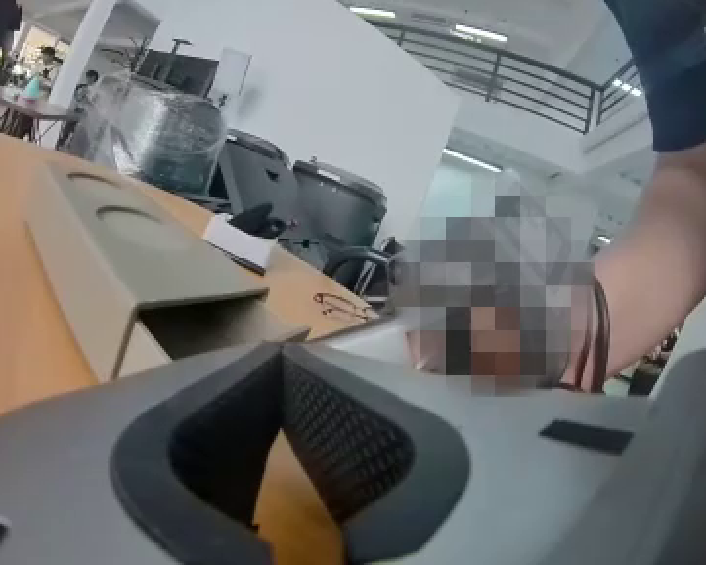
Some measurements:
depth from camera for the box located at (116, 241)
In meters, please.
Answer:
0.18 m.
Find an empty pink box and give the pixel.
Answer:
The camera can't see the empty pink box from here.
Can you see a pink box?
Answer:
No.
